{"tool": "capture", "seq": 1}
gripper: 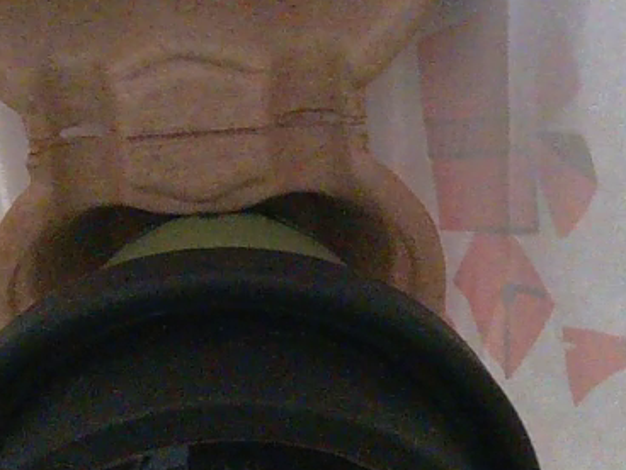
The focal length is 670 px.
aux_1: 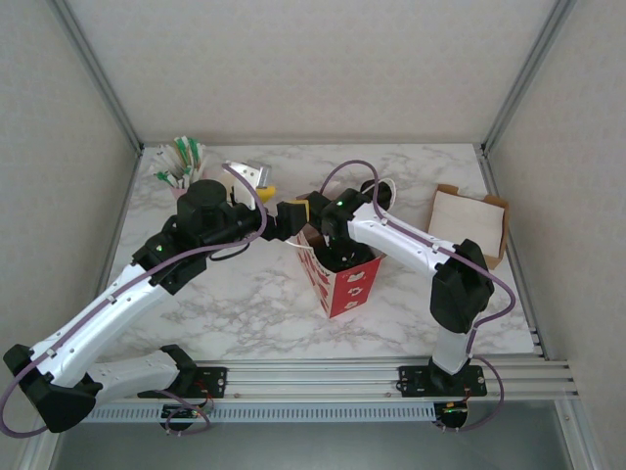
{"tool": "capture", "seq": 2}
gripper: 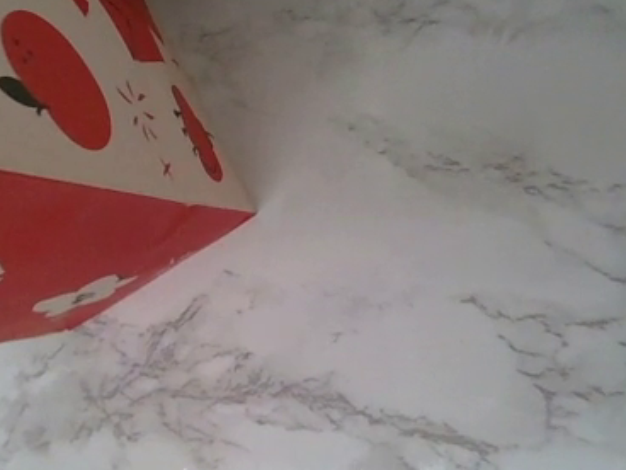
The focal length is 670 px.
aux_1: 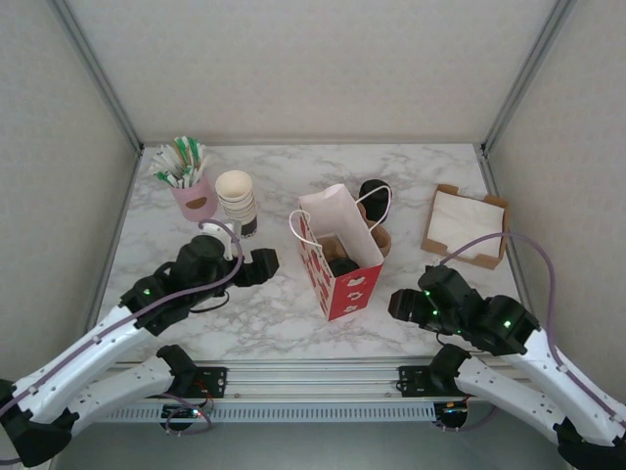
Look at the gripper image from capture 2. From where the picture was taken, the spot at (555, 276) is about 23.4 cm away.
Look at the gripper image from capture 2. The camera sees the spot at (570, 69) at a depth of 23.5 cm.
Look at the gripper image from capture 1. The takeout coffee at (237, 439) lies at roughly 7.1 cm from the camera.
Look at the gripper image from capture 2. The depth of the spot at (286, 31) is 26.8 cm.
